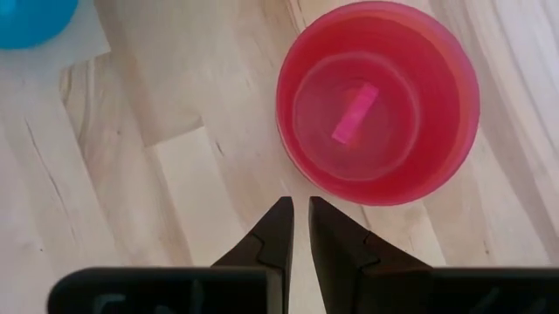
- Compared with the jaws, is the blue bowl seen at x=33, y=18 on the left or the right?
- Left.
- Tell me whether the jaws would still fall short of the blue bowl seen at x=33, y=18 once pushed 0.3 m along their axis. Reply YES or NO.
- NO.
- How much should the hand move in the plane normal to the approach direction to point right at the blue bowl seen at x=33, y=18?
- 0.194 m left; 0.081 m up.
